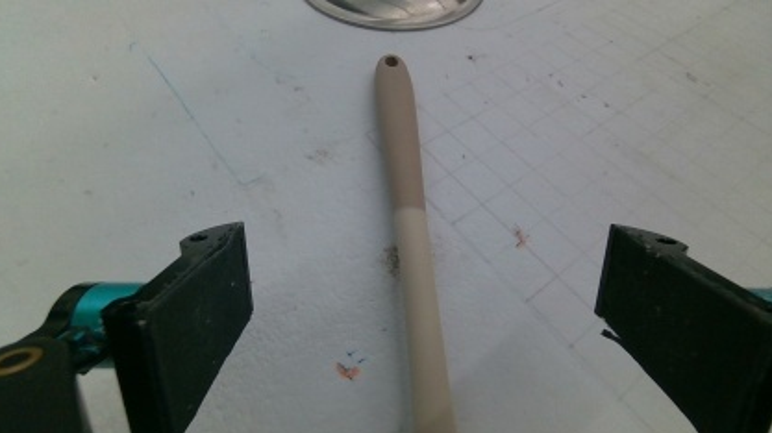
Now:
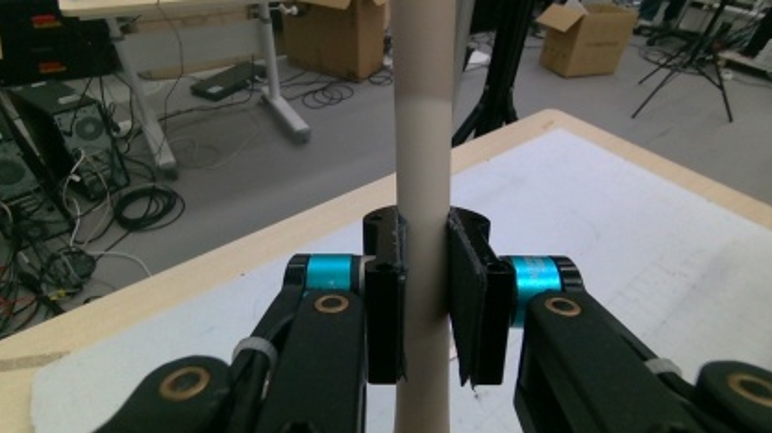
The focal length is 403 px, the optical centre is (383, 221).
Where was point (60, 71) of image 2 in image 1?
out of view
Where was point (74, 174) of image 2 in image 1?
out of view
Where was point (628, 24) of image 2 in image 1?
out of view
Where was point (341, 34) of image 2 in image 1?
out of view
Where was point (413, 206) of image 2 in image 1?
moved
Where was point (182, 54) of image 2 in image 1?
out of view
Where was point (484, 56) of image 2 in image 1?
out of view
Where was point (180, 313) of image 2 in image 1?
out of view
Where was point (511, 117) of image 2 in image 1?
out of view
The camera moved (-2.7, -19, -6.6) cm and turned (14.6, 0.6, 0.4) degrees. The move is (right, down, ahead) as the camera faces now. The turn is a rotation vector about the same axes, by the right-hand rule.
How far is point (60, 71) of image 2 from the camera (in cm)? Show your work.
In image 1: out of view, so can't triangulate
Depth by eye ≈ 212.8 cm
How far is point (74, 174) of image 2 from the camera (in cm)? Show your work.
In image 1: out of view, so can't triangulate
Depth by eye ≈ 129.8 cm
